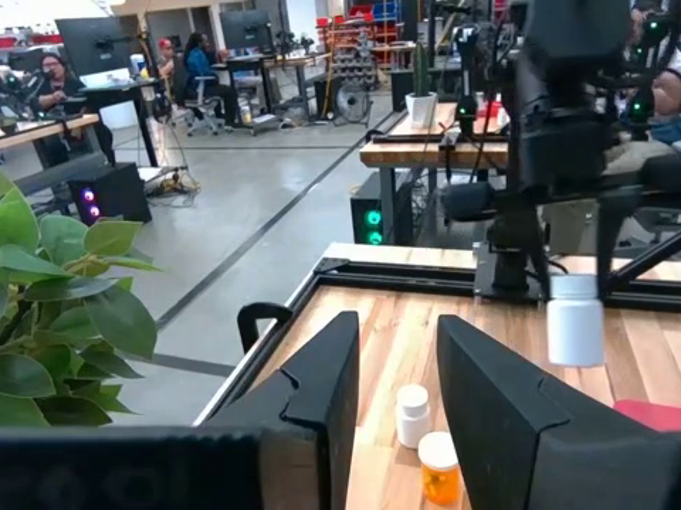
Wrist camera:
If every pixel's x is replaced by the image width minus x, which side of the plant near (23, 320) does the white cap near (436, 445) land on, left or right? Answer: left
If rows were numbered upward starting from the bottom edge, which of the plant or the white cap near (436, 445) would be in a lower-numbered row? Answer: the white cap
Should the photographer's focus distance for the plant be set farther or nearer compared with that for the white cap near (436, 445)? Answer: nearer
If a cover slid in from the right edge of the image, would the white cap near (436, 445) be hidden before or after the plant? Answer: before
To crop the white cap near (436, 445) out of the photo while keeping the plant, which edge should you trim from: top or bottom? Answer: bottom
